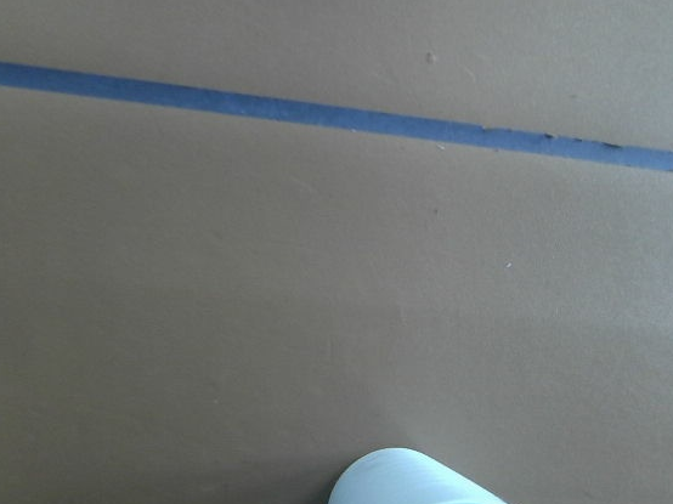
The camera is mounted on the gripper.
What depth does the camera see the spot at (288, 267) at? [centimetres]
about 24.8 cm
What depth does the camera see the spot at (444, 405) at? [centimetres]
about 25.5 cm
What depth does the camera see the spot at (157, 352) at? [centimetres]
about 23.7 cm
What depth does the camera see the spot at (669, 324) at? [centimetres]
about 27.5 cm
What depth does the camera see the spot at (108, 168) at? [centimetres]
about 23.8 cm
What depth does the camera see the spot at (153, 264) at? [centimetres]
about 23.9 cm
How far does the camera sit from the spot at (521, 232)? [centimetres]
about 26.6 cm
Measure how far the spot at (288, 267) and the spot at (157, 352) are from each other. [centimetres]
about 6.6 cm
